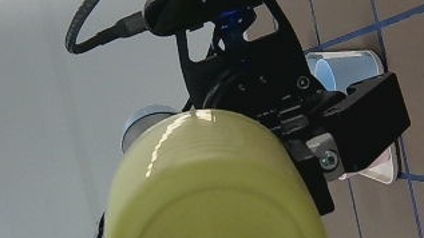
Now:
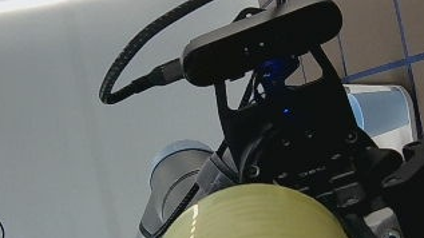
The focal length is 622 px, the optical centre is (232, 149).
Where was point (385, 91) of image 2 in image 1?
[357, 56]
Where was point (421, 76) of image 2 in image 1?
[391, 40]
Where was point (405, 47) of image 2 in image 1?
[375, 12]
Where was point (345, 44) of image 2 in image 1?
[318, 13]
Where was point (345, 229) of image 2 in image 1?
moved
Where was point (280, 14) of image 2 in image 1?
moved
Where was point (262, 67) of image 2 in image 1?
moved
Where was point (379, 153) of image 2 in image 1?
moved
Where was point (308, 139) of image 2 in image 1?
moved
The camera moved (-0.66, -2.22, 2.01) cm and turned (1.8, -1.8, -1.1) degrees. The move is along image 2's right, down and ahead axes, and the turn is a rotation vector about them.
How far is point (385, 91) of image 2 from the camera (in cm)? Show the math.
In image 1: (357, 56)
Lens distortion: small
With the camera's turn undone = (357, 56) rotated by (-1.8, 1.8, 1.1) degrees = (378, 78)
Shift in y = 78 - 91 = -13 px
Pixels from centre = 78 - 149 = -71 px
Depth = (focal length * move down - pixels from centre * move ahead) / shift = (622 * (-2.22) - (-71) * 2.01) / (-13) = (-1380.84 - (-142.71)) / (-13) = -1238.13 / (-13) = 95.2 cm
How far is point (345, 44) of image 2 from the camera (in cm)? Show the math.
In image 1: (318, 13)
Lens distortion: small
With the camera's turn undone = (318, 13) rotated by (-1.8, 1.8, 1.1) degrees = (340, 35)
Shift in y = 35 - 44 = -9 px, too small to triangulate
Depth ≈ 113.8 cm
